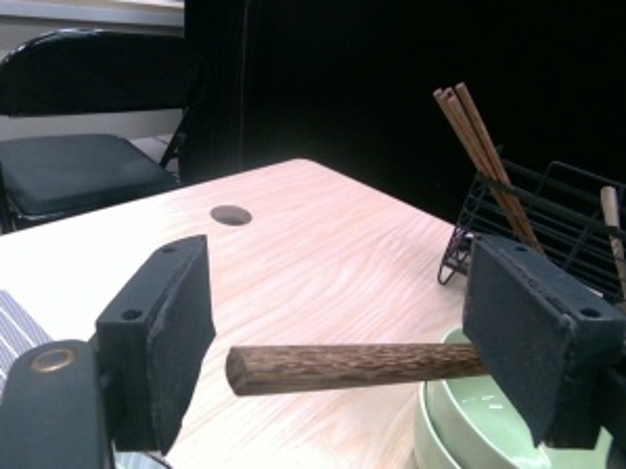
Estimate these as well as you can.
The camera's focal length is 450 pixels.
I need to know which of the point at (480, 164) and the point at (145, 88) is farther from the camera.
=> point at (145, 88)
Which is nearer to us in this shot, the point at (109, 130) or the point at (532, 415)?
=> point at (532, 415)
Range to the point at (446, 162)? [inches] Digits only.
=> 43.7
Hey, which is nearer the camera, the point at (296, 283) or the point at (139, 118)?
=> point at (296, 283)
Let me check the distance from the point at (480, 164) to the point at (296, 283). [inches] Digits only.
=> 8.1
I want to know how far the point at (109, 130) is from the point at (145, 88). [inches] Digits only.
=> 29.7
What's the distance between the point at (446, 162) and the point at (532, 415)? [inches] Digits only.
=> 43.1
